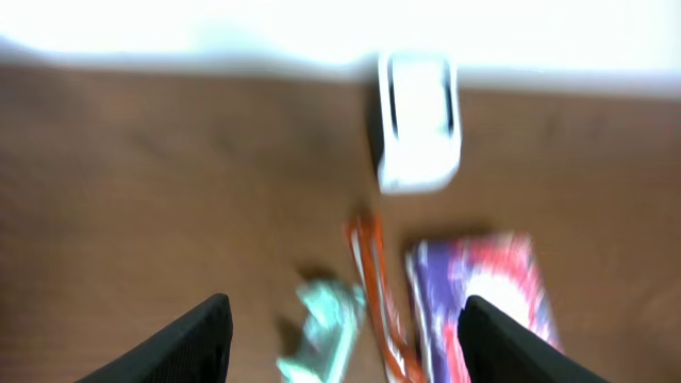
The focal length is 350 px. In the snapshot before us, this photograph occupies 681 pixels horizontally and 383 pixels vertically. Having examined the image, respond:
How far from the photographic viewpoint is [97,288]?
12.16 inches

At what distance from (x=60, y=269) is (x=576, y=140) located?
0.619 metres

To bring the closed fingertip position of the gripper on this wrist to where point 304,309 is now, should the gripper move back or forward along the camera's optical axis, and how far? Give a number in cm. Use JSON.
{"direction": "forward", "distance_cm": 24.0}

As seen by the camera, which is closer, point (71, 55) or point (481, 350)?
point (481, 350)

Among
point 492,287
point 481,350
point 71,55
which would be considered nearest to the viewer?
point 481,350

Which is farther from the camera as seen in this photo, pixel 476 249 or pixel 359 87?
pixel 359 87

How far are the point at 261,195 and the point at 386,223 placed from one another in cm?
13.9

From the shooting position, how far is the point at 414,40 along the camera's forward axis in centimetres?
42.7

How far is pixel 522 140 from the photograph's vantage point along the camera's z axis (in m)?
0.458

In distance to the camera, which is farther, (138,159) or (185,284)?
(138,159)

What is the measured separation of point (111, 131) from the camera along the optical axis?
1.179 feet

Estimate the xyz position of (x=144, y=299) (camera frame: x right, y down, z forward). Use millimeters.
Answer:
(-182, 97, 313)

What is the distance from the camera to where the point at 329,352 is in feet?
0.934

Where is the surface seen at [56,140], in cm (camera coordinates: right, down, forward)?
(-29.0, -5.2, 34.6)

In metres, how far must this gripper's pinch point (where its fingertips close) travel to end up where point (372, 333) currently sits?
0.268

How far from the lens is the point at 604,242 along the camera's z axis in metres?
0.427

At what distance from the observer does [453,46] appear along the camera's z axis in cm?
44.3

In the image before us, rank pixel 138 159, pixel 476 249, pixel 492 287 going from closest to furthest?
1. pixel 492 287
2. pixel 476 249
3. pixel 138 159

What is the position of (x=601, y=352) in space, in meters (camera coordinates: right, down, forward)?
(0.284, 0.176, 0.376)

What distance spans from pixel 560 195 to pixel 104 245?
0.517 m

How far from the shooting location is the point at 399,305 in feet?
1.163

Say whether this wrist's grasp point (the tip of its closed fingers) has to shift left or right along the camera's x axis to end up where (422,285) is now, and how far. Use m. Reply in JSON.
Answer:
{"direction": "right", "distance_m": 0.073}

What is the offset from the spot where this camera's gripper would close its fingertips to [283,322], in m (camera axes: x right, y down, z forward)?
(-0.056, 0.090, 0.233)

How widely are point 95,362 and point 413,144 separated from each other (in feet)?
1.133

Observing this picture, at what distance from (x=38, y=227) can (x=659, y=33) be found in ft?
2.506

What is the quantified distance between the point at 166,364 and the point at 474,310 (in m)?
0.070

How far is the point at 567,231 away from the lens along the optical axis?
1.386 feet
